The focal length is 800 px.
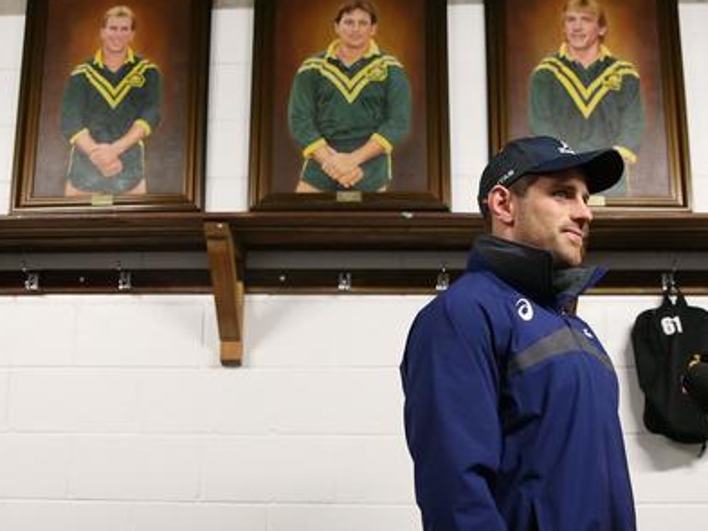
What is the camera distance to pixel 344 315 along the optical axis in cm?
255

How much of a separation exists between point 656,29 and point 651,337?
107 cm

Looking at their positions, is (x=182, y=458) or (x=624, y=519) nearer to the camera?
(x=624, y=519)

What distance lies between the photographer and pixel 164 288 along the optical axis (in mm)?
2582

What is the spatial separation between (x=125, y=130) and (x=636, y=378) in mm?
1849

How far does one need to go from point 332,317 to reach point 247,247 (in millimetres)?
352

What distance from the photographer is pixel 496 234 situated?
1.59 m

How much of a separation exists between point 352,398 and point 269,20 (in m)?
1.32

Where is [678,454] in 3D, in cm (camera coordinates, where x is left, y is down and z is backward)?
(-98, 57, -241)

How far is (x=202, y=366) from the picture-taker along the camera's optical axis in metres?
2.53

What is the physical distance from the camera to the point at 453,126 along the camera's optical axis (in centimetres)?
268

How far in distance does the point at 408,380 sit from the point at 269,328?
1.18 m

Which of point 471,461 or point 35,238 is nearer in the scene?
point 471,461

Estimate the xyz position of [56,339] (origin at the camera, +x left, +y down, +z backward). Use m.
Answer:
(0.96, 0.24, -2.59)

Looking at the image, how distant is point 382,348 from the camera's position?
2526 mm

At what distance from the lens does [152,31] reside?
278 centimetres

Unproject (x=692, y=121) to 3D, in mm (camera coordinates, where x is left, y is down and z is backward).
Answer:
(-1136, -484, -2672)

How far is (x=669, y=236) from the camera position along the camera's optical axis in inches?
95.9

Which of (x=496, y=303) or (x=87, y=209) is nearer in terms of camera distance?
(x=496, y=303)

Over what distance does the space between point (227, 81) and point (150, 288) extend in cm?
76

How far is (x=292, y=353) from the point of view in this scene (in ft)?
8.30
